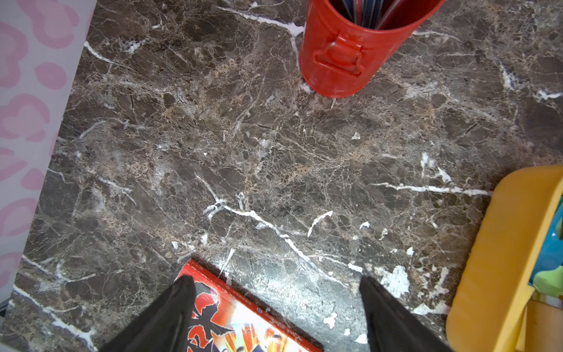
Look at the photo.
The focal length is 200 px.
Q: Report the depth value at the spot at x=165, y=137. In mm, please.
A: ~249 millimetres
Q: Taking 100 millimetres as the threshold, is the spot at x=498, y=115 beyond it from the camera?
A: yes
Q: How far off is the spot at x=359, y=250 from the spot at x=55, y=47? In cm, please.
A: ~46.3 centimetres
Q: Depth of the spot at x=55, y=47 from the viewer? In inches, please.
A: ~10.2 inches
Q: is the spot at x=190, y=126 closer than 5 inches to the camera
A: no
